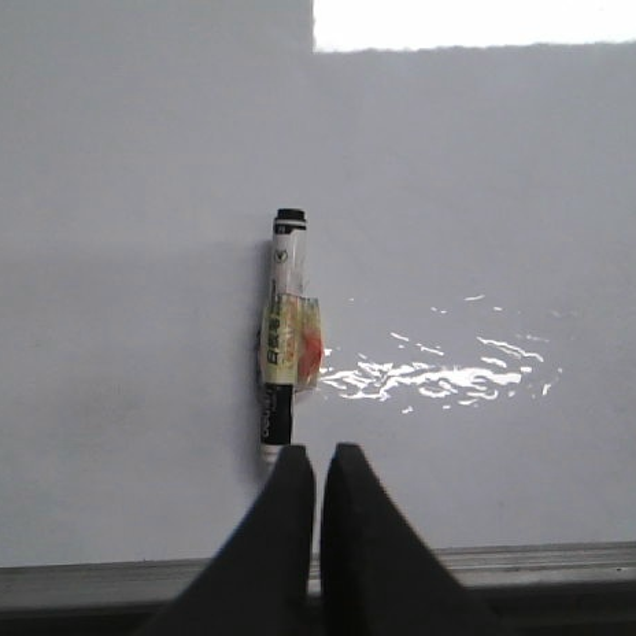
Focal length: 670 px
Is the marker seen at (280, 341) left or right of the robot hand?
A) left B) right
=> A) left
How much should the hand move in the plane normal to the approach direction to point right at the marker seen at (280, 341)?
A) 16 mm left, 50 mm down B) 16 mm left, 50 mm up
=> A) 16 mm left, 50 mm down
